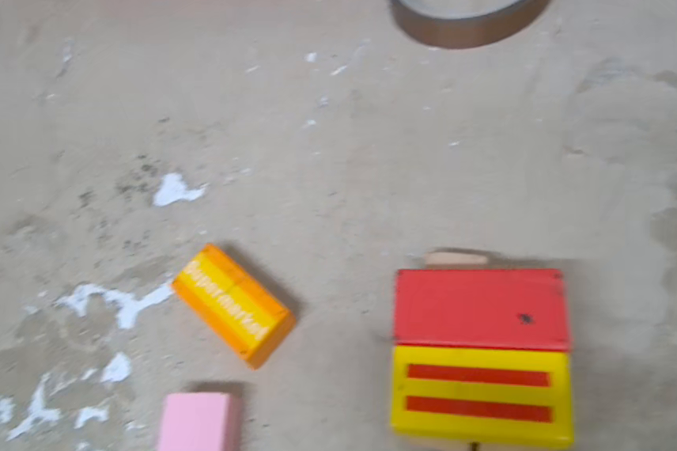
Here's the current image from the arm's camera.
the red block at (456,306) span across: 0.03m
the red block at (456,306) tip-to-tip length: 0.06m
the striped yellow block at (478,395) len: 0.06m
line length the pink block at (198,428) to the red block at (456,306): 0.11m
